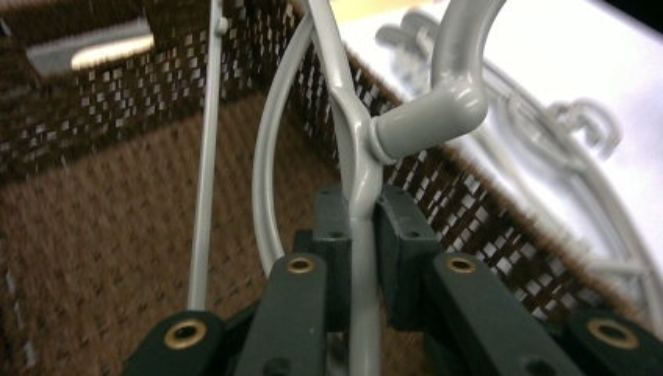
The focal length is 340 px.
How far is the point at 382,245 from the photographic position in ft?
0.30

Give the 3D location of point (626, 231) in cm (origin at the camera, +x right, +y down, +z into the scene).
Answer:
(27.5, 4.0, 31.5)

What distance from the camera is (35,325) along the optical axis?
0.680 feet

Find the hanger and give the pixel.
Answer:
(352, 118)

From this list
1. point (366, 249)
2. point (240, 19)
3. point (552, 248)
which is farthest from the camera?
point (240, 19)

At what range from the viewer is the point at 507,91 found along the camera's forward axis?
1.379ft

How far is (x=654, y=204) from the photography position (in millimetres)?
349

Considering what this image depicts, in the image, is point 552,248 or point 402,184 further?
point 402,184

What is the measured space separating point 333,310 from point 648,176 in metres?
0.46

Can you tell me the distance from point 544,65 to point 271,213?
48.6cm

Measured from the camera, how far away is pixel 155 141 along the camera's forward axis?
0.30 metres

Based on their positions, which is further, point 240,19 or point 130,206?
point 240,19

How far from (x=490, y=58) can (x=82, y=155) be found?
0.48 metres

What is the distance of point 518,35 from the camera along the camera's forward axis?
1.662ft

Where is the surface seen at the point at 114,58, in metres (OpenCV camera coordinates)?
(-0.166, -0.099, 0.257)

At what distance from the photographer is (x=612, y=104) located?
1.447ft

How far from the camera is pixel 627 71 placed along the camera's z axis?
494mm

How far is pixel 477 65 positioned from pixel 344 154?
0.160 ft
